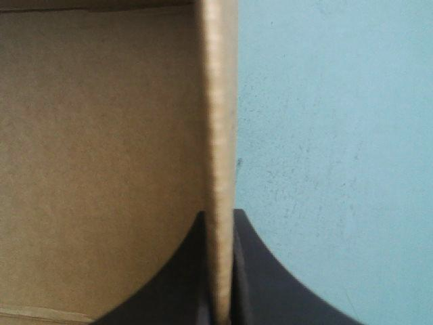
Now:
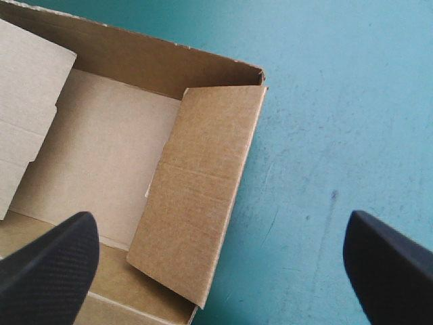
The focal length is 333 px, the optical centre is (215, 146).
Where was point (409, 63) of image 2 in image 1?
[301, 56]
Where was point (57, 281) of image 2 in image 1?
on the gripper
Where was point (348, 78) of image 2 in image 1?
[252, 68]
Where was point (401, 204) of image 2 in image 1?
[292, 167]
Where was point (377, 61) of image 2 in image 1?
[275, 55]
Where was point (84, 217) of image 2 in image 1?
on the gripper
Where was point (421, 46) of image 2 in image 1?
[310, 43]
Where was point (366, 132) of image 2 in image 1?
[266, 111]
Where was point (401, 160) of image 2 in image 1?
[293, 132]
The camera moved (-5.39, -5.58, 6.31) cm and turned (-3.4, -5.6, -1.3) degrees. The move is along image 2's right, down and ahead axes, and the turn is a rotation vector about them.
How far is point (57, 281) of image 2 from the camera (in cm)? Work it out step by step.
In image 1: it moves with the camera, so can't triangulate
Depth by eye ≈ 9.5 cm
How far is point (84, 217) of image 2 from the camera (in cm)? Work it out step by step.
In image 1: it moves with the camera, so can't triangulate
Depth by eye ≈ 11.3 cm
